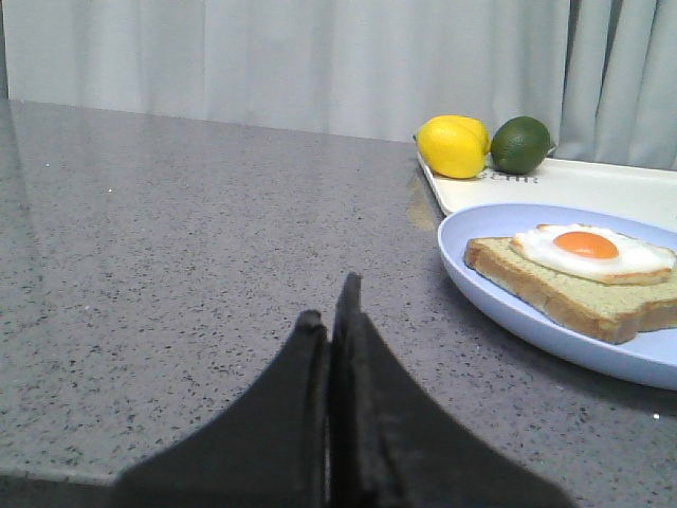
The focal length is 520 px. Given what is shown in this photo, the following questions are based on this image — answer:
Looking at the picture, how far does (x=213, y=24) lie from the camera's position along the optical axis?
72.2 cm

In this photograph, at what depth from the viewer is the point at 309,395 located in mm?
78

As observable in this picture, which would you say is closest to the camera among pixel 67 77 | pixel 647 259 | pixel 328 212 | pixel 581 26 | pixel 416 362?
pixel 416 362

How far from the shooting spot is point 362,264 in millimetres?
371

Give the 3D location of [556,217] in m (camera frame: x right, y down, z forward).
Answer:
(0.185, -0.011, 0.444)

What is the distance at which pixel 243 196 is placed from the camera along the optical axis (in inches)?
19.05

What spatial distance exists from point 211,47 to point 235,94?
7.1cm

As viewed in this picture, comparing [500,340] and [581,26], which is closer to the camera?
[500,340]

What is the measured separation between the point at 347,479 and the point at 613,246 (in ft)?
1.088

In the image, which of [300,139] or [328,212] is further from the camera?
[300,139]

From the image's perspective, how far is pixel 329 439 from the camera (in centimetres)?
9.1

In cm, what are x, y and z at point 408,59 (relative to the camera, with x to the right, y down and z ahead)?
(9.9, -24.2, 74.0)

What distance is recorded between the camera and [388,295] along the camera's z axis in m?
0.332

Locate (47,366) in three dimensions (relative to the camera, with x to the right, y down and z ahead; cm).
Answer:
(-13.4, 6.2, 24.0)

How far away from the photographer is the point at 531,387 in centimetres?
25.9

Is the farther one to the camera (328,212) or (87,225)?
(328,212)

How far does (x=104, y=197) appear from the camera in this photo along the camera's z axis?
44.7cm

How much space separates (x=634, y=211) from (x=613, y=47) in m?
0.298

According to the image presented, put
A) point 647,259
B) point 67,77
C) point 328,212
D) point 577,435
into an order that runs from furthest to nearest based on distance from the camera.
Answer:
point 67,77 > point 328,212 > point 647,259 > point 577,435

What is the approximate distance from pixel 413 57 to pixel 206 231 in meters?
0.465

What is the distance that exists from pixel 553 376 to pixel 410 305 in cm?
9.0

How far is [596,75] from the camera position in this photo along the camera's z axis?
2.405 feet

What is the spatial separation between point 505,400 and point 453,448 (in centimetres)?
20.2
